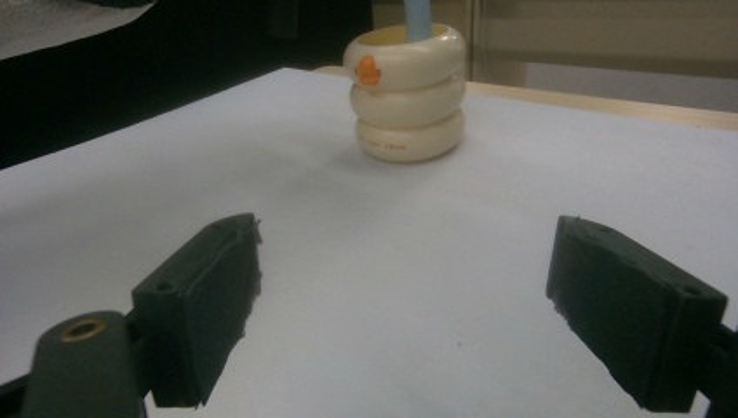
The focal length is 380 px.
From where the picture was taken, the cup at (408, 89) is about 0.30 metres away.
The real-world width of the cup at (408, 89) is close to 0.10 metres.
